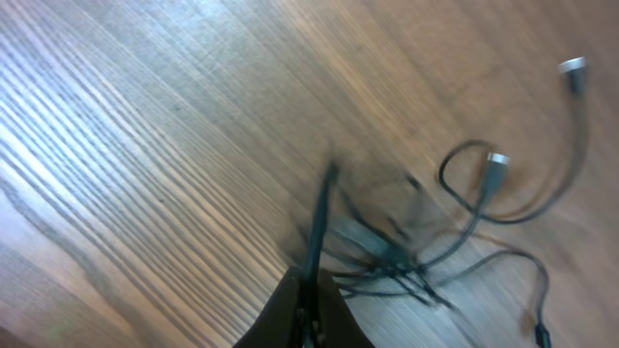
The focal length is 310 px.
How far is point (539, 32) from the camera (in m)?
0.234
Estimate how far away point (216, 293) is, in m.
0.261
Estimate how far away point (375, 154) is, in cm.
24.5
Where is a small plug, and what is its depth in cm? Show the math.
Location: (573, 68)
Endpoints: (572, 59), (572, 92)
Size in the image = 92 - 59 = 33 px
Physical size ~ 2.5 cm
Distance = focal length * physical size / size in the image = 310 * 2.5 / 33 = 23.5 cm
